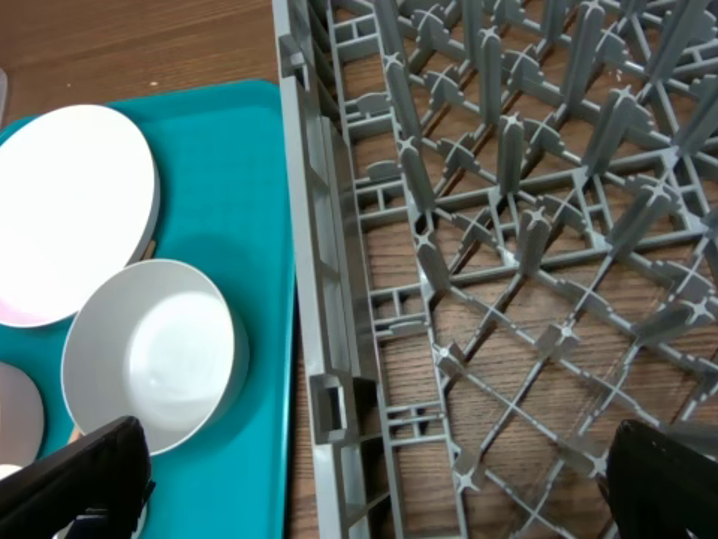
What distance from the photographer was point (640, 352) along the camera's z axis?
10.66 inches

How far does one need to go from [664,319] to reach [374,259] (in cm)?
17.2

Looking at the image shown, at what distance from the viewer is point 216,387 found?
332mm

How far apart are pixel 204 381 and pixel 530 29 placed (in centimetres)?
33.2

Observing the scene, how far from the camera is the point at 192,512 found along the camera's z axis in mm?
316

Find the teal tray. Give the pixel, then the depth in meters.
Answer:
(268,434), 0.316 meters

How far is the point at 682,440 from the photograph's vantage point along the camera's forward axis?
223 mm

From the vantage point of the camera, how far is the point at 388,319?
0.986 feet

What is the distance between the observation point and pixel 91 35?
0.47 meters

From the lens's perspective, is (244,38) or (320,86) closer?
(320,86)

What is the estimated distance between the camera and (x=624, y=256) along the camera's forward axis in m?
0.28

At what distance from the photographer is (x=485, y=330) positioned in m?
0.30

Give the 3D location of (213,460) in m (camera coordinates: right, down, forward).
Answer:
(-0.095, 0.125, 0.321)

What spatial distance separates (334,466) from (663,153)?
256 millimetres

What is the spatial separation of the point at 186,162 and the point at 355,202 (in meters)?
0.16

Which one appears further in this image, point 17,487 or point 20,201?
point 20,201

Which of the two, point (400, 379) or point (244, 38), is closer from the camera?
point (400, 379)

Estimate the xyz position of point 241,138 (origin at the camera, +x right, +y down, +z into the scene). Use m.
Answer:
(-0.092, -0.104, 0.387)
